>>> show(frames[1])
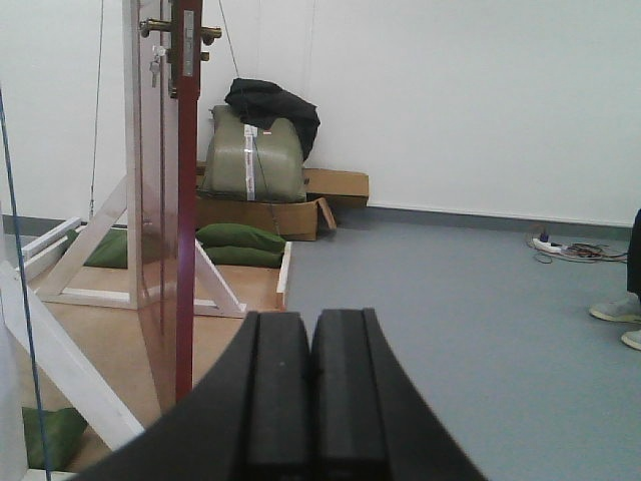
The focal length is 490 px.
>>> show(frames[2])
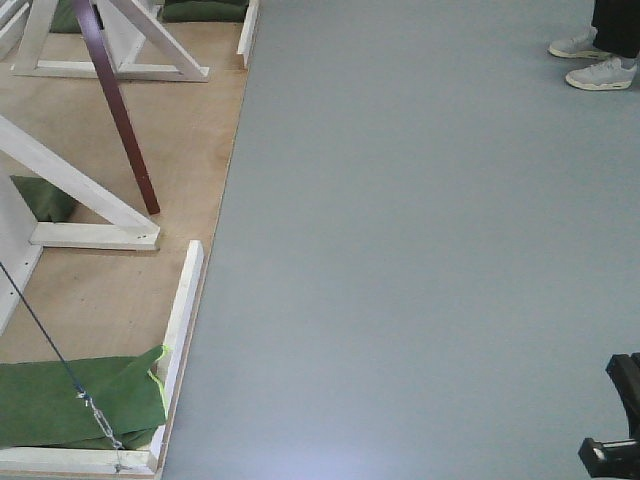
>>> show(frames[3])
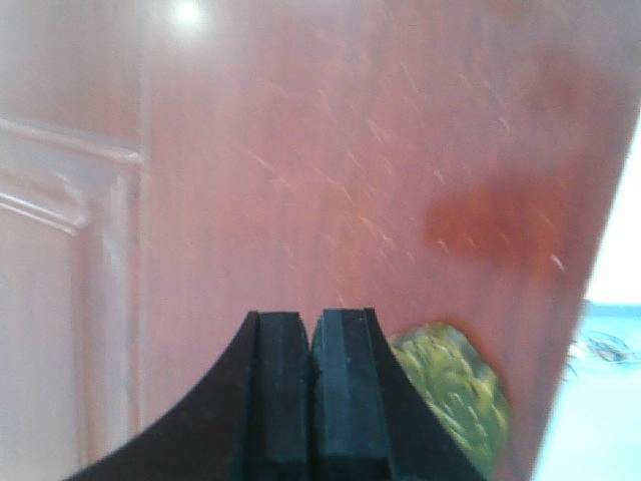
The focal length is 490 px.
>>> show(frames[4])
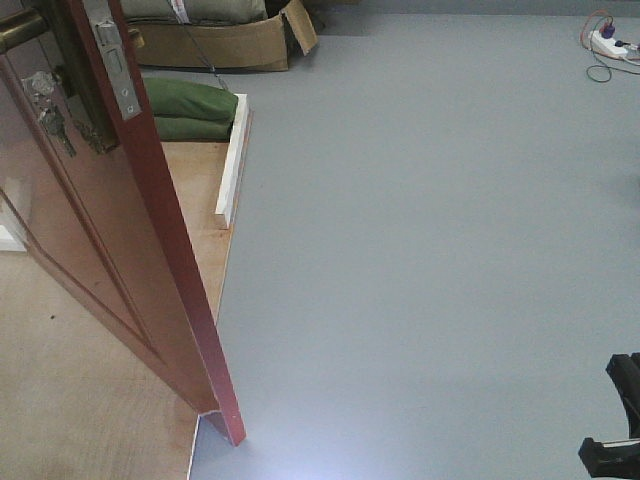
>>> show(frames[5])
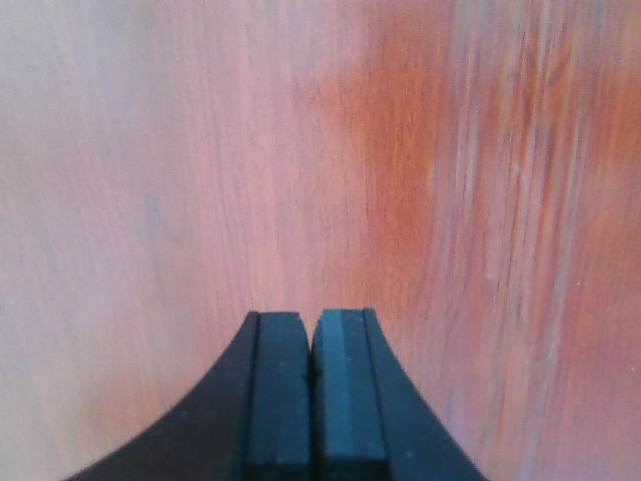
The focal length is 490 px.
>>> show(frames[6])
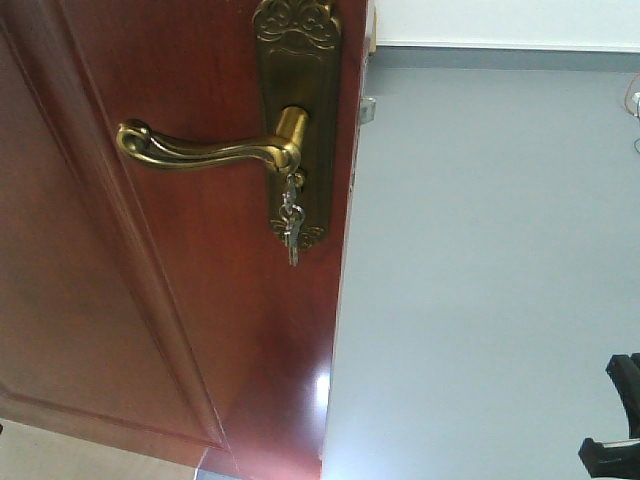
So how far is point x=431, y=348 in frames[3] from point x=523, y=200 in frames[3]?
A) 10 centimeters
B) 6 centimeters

B) 6 centimeters

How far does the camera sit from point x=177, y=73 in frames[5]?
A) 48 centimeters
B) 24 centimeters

B) 24 centimeters

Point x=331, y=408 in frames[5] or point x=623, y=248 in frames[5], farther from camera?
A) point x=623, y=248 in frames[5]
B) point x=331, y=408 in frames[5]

A) point x=623, y=248 in frames[5]

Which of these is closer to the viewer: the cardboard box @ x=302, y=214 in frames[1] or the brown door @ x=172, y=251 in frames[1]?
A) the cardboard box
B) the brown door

B) the brown door

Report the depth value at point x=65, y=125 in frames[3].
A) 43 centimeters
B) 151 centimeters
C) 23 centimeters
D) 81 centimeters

C) 23 centimeters

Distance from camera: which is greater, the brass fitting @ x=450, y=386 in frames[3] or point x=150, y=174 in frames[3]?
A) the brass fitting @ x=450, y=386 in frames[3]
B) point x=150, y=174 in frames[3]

B) point x=150, y=174 in frames[3]

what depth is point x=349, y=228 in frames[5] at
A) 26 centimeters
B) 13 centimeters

A) 26 centimeters

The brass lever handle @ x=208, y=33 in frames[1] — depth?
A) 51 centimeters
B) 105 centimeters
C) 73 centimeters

B) 105 centimeters

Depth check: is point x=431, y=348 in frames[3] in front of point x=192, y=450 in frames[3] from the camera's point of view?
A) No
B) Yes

A) No

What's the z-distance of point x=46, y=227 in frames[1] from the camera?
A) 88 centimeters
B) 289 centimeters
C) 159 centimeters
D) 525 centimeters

B) 289 centimeters

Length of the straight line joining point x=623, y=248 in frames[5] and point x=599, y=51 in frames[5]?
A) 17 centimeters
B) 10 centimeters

B) 10 centimeters

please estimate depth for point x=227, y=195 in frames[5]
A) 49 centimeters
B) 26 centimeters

B) 26 centimeters

